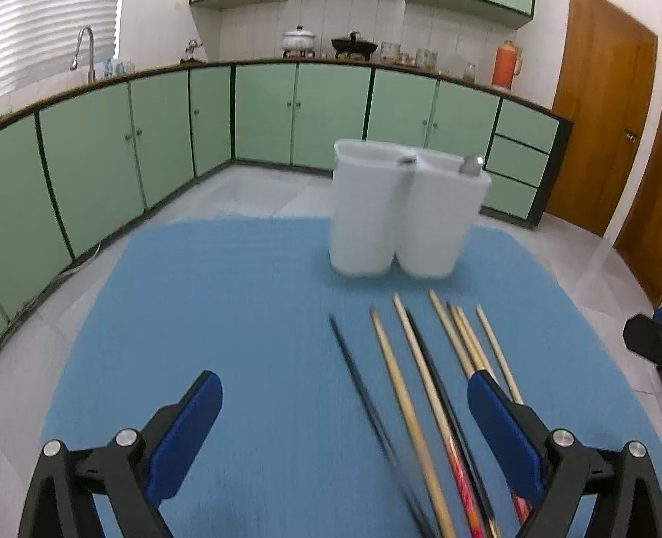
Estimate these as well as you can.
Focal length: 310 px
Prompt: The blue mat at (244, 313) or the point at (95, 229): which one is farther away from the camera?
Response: The point at (95, 229)

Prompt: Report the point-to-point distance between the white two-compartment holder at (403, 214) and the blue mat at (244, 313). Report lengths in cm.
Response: 17.2 centimetres

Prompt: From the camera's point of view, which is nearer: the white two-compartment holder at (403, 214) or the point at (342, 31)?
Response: The white two-compartment holder at (403, 214)

